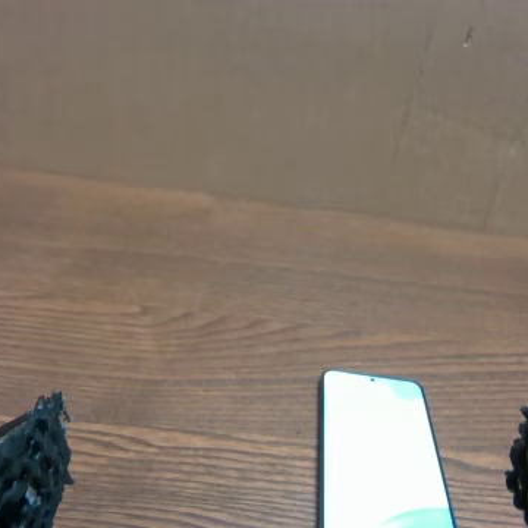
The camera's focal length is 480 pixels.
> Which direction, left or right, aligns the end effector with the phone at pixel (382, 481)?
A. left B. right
B
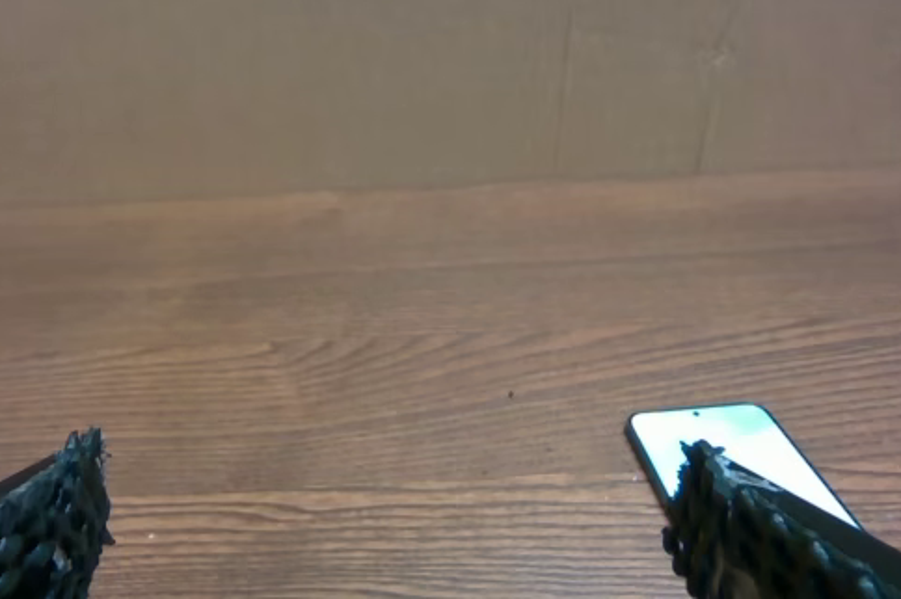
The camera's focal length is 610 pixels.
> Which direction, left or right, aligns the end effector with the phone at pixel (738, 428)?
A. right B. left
A
